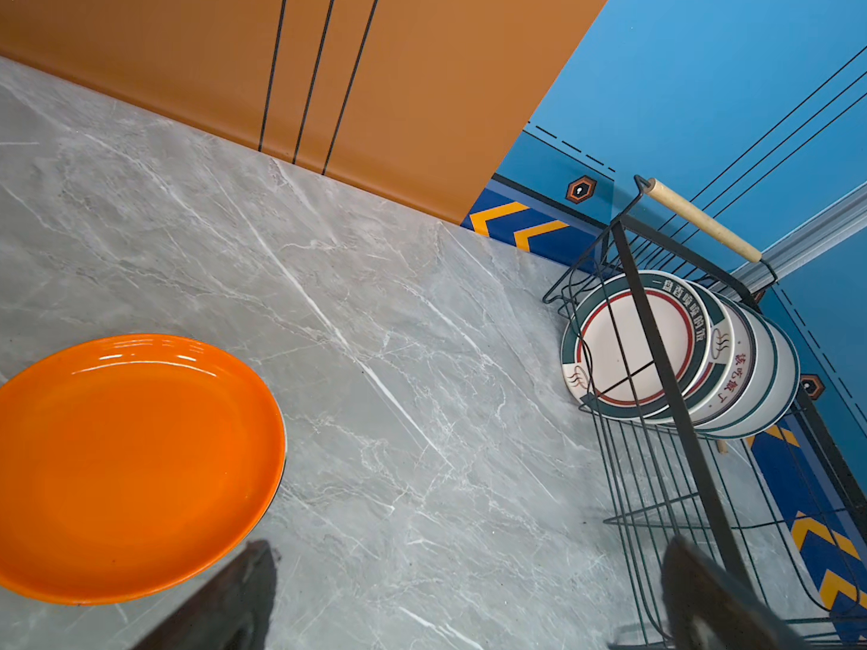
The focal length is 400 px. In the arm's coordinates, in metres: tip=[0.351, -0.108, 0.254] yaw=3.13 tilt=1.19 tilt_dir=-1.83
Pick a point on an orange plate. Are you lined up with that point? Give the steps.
Orange plate: at (111, 466)
Where the gripper would land if lowered vertically: (272, 632)
Offset right in the image ≈ -0.115 m
Offset up in the image ≈ 0.073 m
Image right, in the arm's axes = (cos(yaw), sin(yaw)) = (cos(3.13), sin(3.13)) = (-1.000, 0.012)
Image up, in the arm's axes = (-sin(yaw), cos(yaw)) = (-0.012, -1.000)
Move = offset right × image right + offset up × image up = -0.115 × (-1.000, 0.012) + 0.073 × (-0.012, -1.000) = (0.114, -0.074) m
New position = tip + move = (0.351, -0.108) + (0.114, -0.074) = (0.465, -0.182) m
Length of the move = √(0.114² + (-0.074)²) = 0.136 m
Lined up (within 0.02 m)? 0.136 ≥ 0.02, so no
